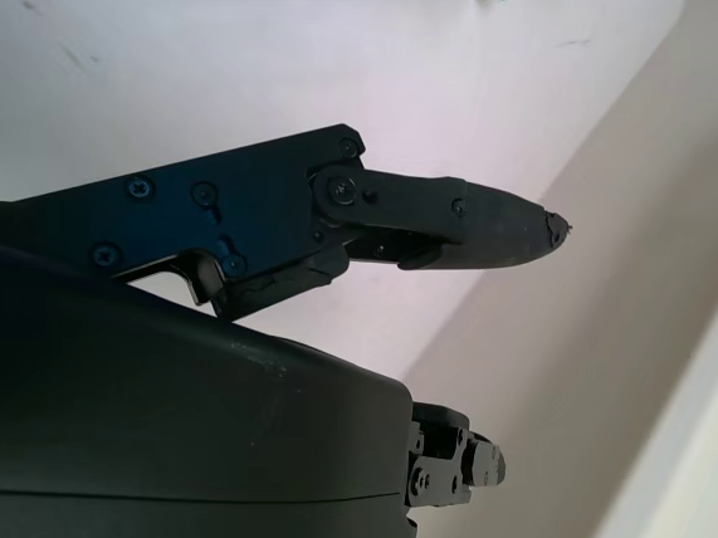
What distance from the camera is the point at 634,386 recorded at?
645 millimetres

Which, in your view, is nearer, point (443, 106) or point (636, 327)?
point (443, 106)

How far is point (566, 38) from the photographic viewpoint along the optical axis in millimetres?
498

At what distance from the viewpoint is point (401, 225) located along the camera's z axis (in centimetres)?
9.2

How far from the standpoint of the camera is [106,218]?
0.230ft

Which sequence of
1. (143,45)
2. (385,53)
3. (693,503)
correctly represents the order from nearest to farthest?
(143,45), (385,53), (693,503)

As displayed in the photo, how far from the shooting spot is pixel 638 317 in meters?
0.659

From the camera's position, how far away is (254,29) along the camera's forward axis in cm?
25.0

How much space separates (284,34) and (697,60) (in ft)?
2.291

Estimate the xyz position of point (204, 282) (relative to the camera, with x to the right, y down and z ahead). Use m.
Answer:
(-0.025, 0.002, 0.083)

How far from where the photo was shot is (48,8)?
0.186 meters

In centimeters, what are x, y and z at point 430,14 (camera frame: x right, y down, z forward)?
(5.0, -17.8, 33.8)

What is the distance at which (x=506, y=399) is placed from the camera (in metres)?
0.639

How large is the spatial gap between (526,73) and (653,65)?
14.22 inches

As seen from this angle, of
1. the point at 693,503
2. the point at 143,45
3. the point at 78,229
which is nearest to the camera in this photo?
the point at 78,229

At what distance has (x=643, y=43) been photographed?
665 millimetres

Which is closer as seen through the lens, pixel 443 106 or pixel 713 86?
pixel 443 106

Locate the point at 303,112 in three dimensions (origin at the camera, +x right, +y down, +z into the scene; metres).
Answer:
(-0.034, -0.096, 0.302)

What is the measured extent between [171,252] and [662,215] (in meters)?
0.759

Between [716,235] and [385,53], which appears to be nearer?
[385,53]

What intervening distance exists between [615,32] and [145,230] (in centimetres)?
67.2

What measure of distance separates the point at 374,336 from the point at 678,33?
0.640 metres

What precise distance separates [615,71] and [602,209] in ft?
0.609
